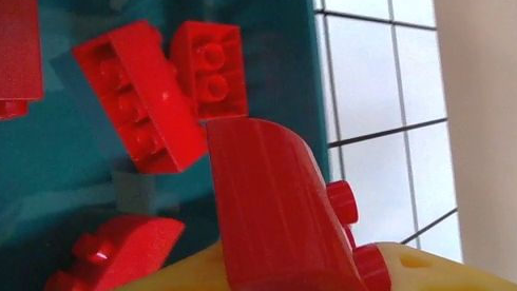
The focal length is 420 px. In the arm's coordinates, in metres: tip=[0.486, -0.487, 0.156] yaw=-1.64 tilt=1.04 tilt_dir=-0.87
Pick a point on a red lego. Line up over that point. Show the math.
Red lego: at (11, 60)
Where the gripper would land: (100, 227)
Offset right in the image ≈ -0.041 m
Offset up in the image ≈ 0.056 m
Image right, in the arm's axes = (cos(yaw), sin(yaw)) = (cos(-1.64), sin(-1.64)) = (-0.069, -0.998)
Image up, in the arm's axes = (-sin(yaw), cos(yaw)) = (0.998, -0.069)
Move = offset right * image right + offset up * image up = -0.041 * (-0.069, -0.998) + 0.056 * (0.998, -0.069) = (0.059, 0.037) m
New position = tip + move = (0.486, -0.487) + (0.059, 0.037) = (0.545, -0.450) m
Length of the move = sqrt(0.059^2 + 0.037^2) = 0.070 m
Lined up before moving (within 0.02 m)? 0.070 >= 0.02, so no
